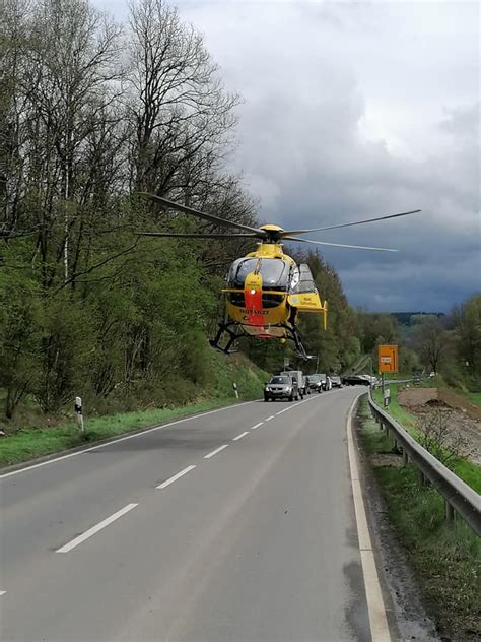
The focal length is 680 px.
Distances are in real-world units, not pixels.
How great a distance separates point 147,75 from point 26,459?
26.2 meters

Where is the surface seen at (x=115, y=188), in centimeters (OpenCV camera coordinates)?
(-587, -620, 3194)

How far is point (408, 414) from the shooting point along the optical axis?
3538 centimetres

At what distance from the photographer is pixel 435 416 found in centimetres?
1590

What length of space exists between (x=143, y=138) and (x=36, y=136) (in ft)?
39.4

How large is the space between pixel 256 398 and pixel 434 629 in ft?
147

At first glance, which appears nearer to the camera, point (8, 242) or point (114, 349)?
point (8, 242)

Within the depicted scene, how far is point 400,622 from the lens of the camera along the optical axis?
5039mm

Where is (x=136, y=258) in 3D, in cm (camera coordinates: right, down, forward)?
(-383, -230, 2508)

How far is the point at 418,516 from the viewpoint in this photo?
27.5 feet

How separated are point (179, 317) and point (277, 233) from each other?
43.1 ft

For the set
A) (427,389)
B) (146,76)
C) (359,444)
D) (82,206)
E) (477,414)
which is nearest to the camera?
(359,444)

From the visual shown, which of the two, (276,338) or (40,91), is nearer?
(276,338)

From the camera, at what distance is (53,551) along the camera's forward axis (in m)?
7.00

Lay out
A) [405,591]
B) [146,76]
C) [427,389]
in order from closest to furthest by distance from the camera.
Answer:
1. [405,591]
2. [146,76]
3. [427,389]

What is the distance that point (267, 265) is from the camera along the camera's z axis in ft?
59.2

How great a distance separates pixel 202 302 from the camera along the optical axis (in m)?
32.7

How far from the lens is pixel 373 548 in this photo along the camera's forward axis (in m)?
7.32

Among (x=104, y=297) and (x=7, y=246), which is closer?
(x=7, y=246)

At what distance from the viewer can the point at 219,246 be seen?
44.2 meters

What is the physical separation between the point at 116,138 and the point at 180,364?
14128 millimetres

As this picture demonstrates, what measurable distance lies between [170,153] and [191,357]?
11620 millimetres

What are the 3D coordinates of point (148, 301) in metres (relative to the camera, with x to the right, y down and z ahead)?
(-3.92, -0.84, 29.08)
